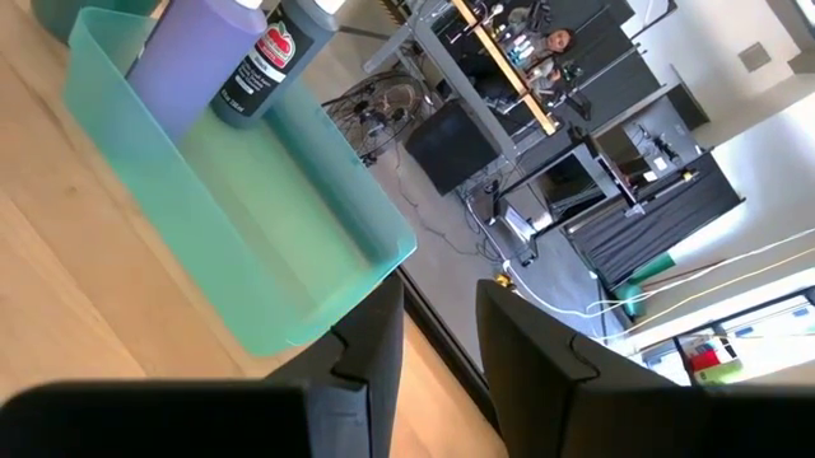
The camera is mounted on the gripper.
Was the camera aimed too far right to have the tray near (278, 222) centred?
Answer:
Yes.
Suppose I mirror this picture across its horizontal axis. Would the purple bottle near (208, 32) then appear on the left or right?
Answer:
Left.
